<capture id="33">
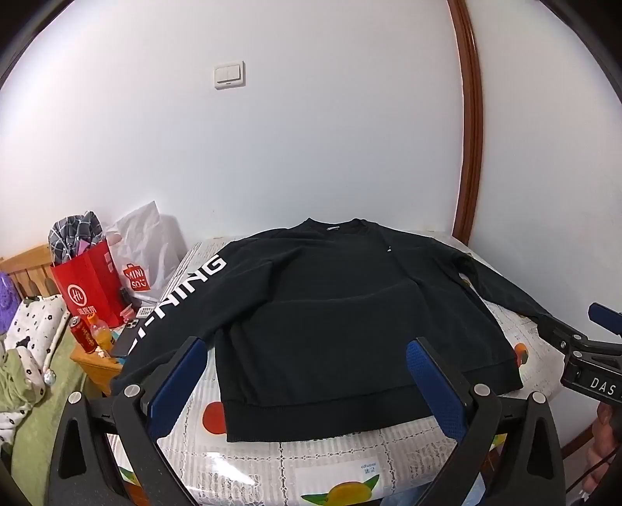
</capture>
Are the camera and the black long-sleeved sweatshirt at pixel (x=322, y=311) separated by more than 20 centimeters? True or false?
true

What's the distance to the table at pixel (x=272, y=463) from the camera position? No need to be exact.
roughly 19 centimeters

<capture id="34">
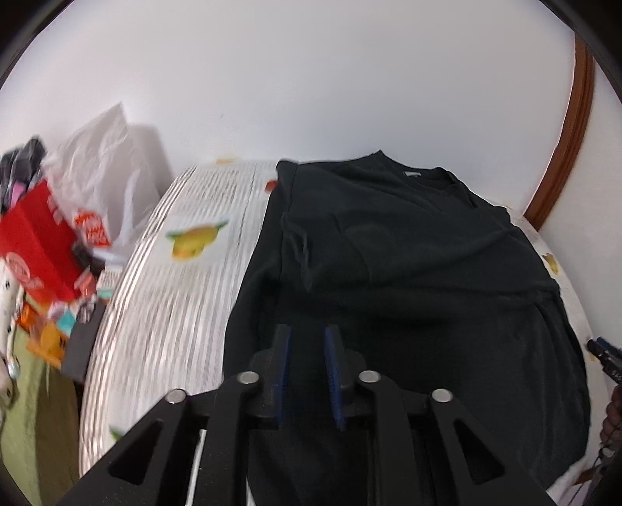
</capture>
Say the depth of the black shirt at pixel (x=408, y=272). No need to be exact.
roughly 24 centimeters

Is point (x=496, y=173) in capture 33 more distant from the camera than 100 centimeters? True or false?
false

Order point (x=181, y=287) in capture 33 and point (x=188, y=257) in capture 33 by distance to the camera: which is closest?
point (x=181, y=287) in capture 33

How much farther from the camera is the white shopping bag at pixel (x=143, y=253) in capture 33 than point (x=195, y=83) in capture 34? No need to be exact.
30 centimeters

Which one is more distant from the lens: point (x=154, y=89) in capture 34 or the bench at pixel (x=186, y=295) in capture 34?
point (x=154, y=89) in capture 34

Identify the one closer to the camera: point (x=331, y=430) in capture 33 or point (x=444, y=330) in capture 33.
point (x=331, y=430) in capture 33

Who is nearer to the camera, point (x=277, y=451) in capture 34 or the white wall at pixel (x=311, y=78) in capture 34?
point (x=277, y=451) in capture 34

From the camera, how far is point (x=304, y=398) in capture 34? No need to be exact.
roughly 15 centimeters

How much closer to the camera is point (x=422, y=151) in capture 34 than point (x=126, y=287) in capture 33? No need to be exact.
22 centimeters

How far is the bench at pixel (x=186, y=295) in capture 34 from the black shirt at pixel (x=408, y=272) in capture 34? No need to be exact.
roughly 23 centimeters

